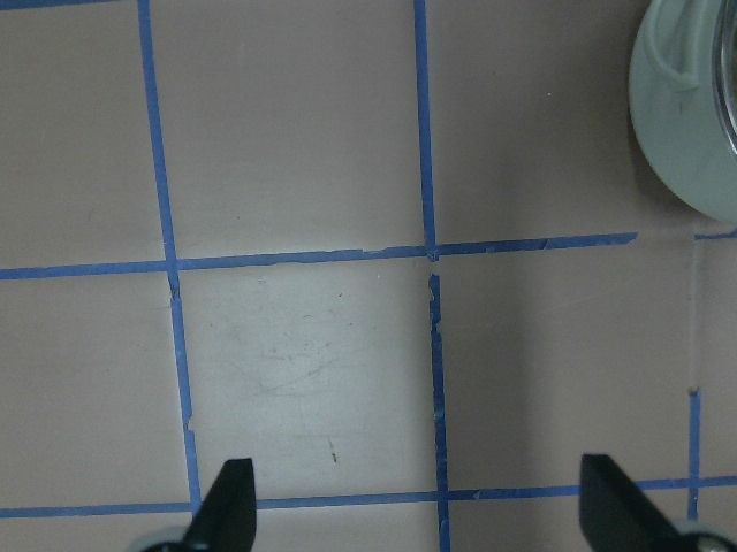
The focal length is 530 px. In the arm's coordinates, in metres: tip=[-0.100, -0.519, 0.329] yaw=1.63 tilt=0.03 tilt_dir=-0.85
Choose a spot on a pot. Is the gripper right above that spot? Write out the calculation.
Pot: at (678, 138)
Going straight down, the gripper lands at: (393, 295)
Gap right in the image ≈ 0.215 m
Gap up in the image ≈ 0.130 m
Image right, in the arm's axes = (cos(yaw), sin(yaw)) = (cos(1.63), sin(1.63)) = (-0.059, 0.998)
Image up, in the arm's axes = (-sin(yaw), cos(yaw)) = (-0.998, -0.059)
Move = gap right * image right + gap up * image up = 0.215 * (-0.059, 0.998) + 0.130 * (-0.998, -0.059) = (-0.142, 0.207) m
New position = tip + move = (-0.100, -0.519) + (-0.142, 0.207) = (-0.242, -0.312) m
Length of the move = sqrt((-0.142)^2 + 0.207^2) = 0.251 m
Lined up (within 0.02 m)? 0.251 >= 0.02, so no
